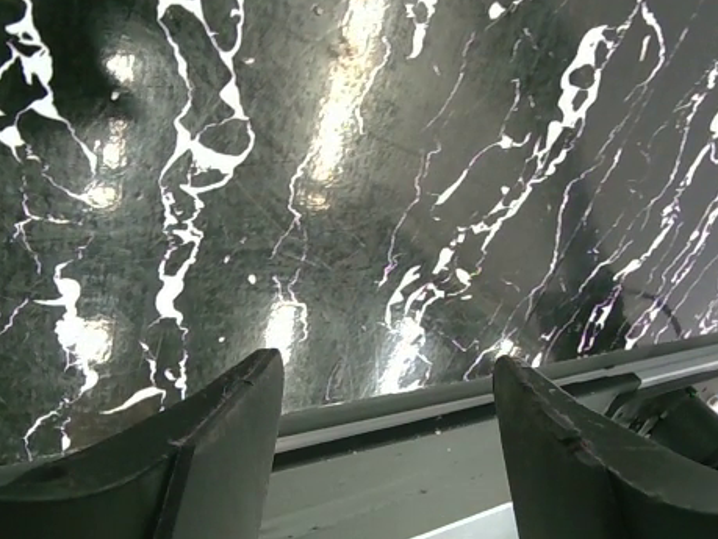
Prompt: From this vantage point, how far off is the point at (219, 110) (millimetres)?
Response: 192 millimeters

Prompt: How much more distant from the viewpoint is the point at (582, 41) than the point at (684, 502) (millimetres)?
Response: 186 millimeters

Prompt: What's the z-distance of the point at (495, 217) from the camera (millimetres)?
Response: 284 millimeters

Prompt: farther from camera: the point at (99, 232) than the point at (426, 496)? (Y/N)
Response: N

Prompt: Tell me how far into the scene the point at (563, 44) sits, measured from the camera. Use millimetres.
Response: 241 millimeters

Prompt: What distance is there between the point at (219, 110) and the point at (426, 496) (millimetres)?
Response: 319 millimeters

Prompt: What distance separates the point at (99, 232) from the point at (495, 217) (millimetres)?
Response: 170 millimeters

